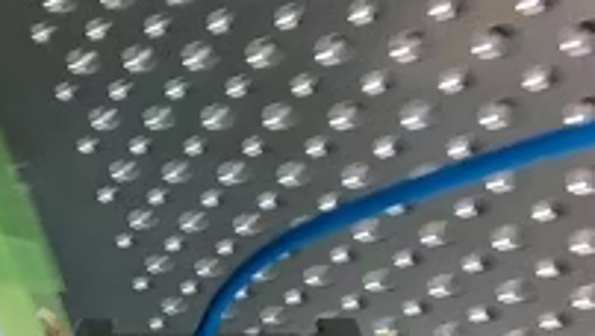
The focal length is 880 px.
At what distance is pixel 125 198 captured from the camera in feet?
0.970

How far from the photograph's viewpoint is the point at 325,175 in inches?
10.38

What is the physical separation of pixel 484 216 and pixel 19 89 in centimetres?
14.9

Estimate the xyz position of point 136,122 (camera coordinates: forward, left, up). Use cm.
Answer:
(27.4, 5.0, 1.4)

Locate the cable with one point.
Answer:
(490,166)

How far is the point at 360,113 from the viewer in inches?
9.74

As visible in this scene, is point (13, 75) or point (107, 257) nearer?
point (13, 75)

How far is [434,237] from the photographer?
0.265 m

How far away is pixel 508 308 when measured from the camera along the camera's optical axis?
27.1cm

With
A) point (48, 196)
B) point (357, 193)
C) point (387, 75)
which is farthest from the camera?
point (48, 196)

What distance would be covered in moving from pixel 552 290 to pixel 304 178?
0.078 metres

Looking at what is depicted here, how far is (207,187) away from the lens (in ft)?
0.921

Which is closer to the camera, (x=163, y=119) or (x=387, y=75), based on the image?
(x=387, y=75)

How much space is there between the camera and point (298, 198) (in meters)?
0.272

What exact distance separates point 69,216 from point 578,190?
0.169 metres

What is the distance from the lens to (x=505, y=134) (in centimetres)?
23.7

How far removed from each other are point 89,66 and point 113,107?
0.58 inches

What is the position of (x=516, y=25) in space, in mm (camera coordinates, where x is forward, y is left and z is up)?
(220, -51, 33)
